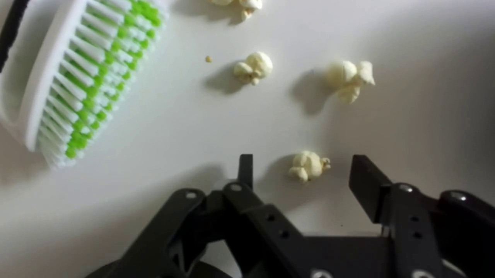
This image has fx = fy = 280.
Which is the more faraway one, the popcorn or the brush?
The popcorn.
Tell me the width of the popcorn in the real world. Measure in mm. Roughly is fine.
19 mm.
